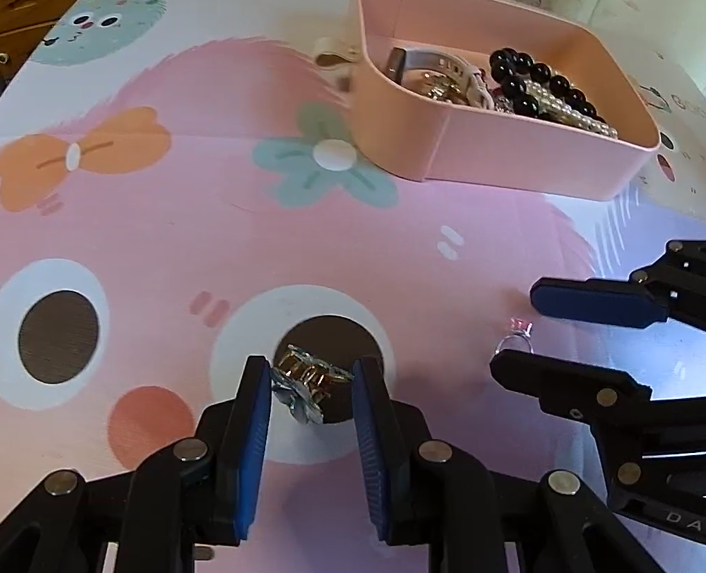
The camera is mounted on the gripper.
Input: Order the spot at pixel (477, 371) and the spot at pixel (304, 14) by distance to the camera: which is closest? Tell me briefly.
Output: Closer: the spot at pixel (477, 371)
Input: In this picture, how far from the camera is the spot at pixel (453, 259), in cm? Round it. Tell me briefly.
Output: 18 cm, roughly.
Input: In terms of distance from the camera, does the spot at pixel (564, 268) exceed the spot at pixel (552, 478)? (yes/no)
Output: yes
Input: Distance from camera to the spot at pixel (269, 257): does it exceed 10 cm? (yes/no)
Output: yes
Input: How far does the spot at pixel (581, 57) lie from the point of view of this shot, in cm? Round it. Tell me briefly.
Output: The spot at pixel (581, 57) sits about 24 cm away.
